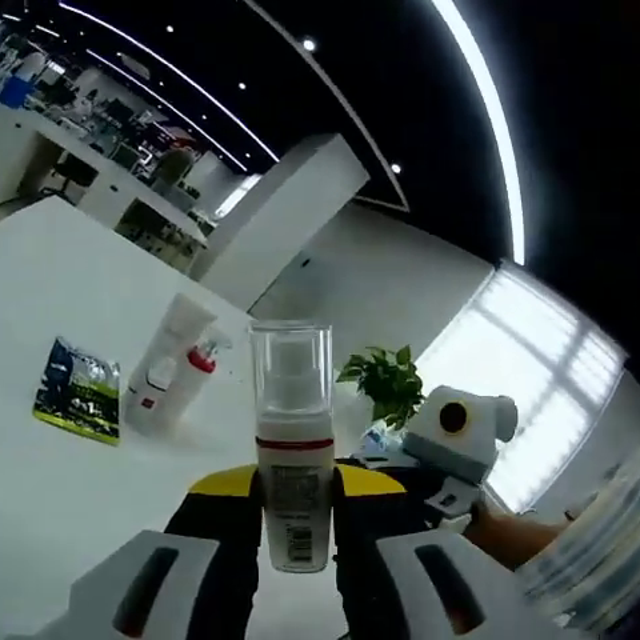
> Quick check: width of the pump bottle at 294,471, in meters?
0.03 m
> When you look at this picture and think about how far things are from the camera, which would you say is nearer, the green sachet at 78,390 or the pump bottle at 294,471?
the pump bottle
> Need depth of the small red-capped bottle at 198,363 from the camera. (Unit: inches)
14 in
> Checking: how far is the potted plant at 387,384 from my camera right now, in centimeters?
101 cm
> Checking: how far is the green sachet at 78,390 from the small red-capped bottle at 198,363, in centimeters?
17 cm
